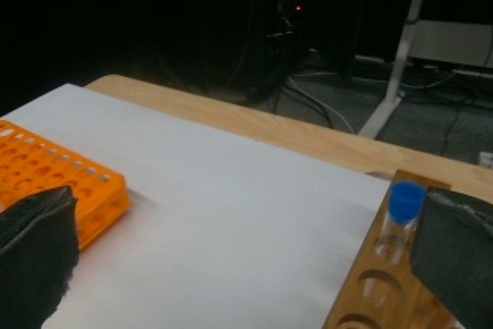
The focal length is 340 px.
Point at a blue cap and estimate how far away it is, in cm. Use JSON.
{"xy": [406, 192], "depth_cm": 17.7}
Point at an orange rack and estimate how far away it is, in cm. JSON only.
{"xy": [27, 165], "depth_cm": 36.5}
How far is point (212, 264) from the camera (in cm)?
30.4
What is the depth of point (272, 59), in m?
1.737
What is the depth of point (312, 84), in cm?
187.7
